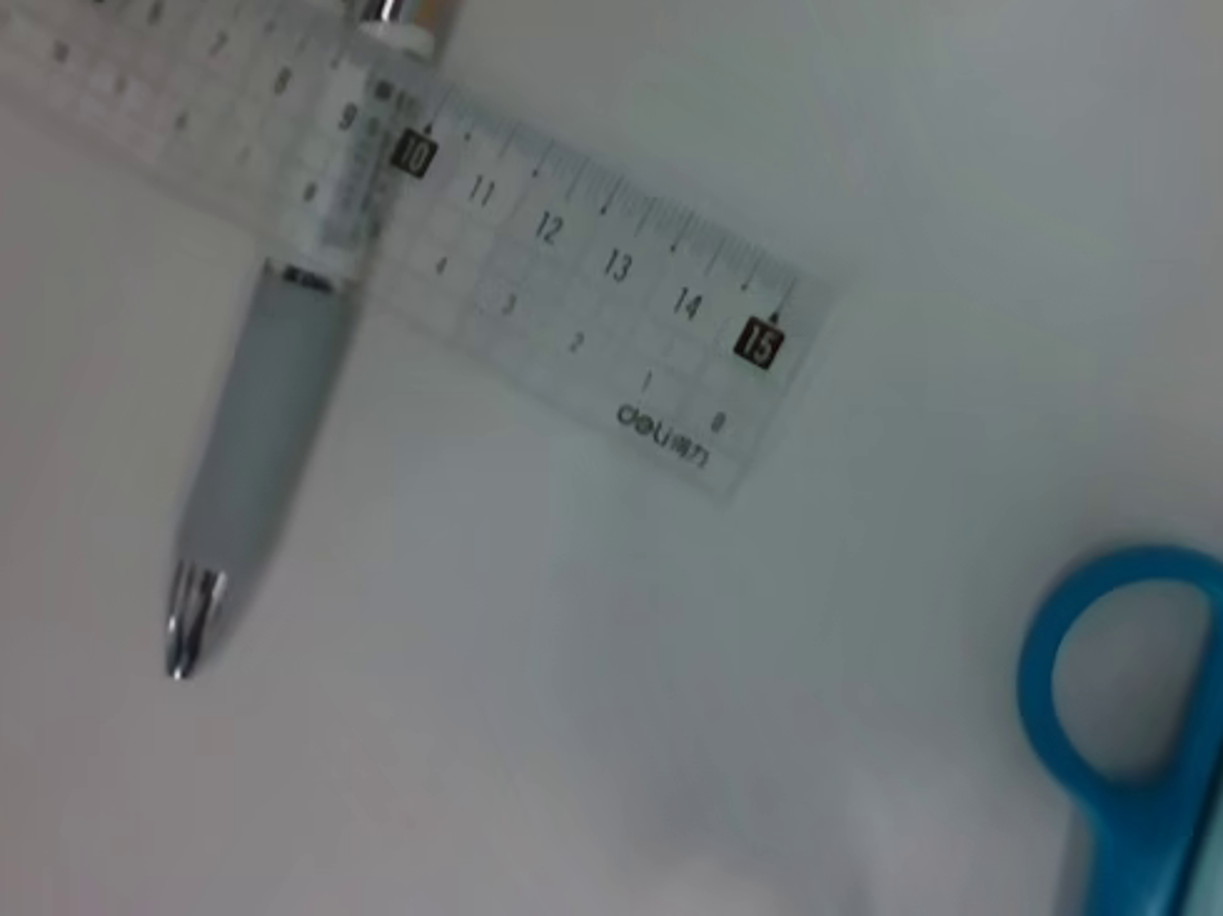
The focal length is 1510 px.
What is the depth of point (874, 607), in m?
0.20
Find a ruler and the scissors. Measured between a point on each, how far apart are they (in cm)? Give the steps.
Ruler: pixel (570, 278), depth ≈ 19.5 cm
Scissors: pixel (1184, 839), depth ≈ 18.7 cm
Gap in the image plane ≈ 10.3 cm
Depth gap = 19.5 − 18.7 = 0.8 cm
Distance = √(gap in the image plane² + depth gap²) = √(10.3² + 0.8²) = 10.3 cm
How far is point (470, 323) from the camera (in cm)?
19.6
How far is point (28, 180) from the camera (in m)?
0.20
